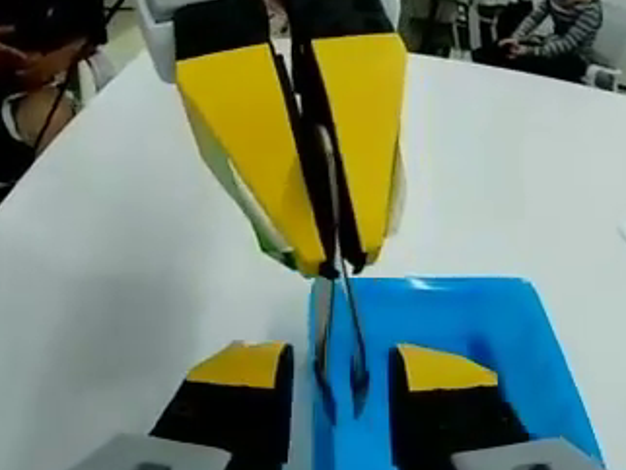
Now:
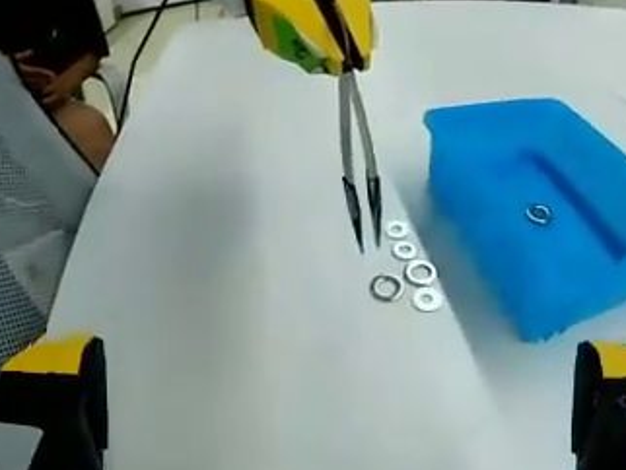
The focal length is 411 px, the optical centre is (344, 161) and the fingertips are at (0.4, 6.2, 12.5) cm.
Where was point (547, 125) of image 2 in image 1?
[503, 313]
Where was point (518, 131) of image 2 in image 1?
[468, 311]
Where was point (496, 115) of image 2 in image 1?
[451, 294]
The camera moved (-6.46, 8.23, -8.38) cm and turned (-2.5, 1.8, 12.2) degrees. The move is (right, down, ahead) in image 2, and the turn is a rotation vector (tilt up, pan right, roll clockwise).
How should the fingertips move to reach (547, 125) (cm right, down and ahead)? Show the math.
Match in image 1: (503, 313)
Lens distortion: too large to triangulate
Depth ≈ 29.7 cm
Right of the camera ≈ 16.1 cm
Down from the camera ≈ -2.9 cm
Offset = (right, down, depth) − fingertips = (16.1, -2.9, 29.7) − (0.4, 6.2, 12.5) = (15.7, -9.1, 17.2) cm
Would the fingertips close on that exact spot? no
